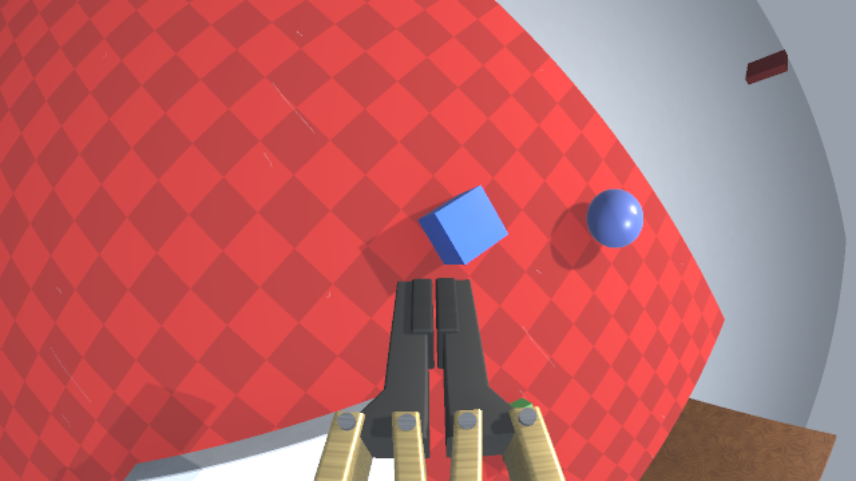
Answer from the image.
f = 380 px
1. tool tip to the ball near (614,218), distance please
16.2 cm.
2. So if I just push forward from here, do I pass within 1.8 cm of the block near (463,227)? Return a boolean.
False
3. Is the point at (88,150) left or right of the robot hand?
Left.
4. Where does the point at (333,199) sit laterally compared with the fingertips?
5.5 cm to the left.
